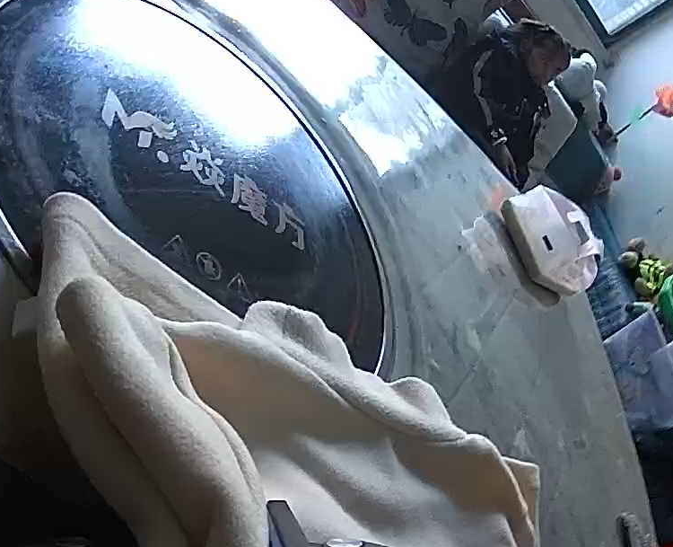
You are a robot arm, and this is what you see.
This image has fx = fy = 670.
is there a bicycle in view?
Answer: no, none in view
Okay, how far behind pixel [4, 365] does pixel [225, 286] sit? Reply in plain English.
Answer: The depth gap between pixel [4, 365] and the farther pixel [225, 286] is 94 mm.
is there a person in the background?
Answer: yes, there's someone near the top right.
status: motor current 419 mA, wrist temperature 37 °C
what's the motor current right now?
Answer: the motor current is 419 mA.
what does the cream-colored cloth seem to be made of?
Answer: it looks like soft fleece fabric.
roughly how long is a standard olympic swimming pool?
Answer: 50 meters
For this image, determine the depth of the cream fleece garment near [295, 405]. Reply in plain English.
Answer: The cream fleece garment near [295, 405] has a depth from the camera of 198 mm.
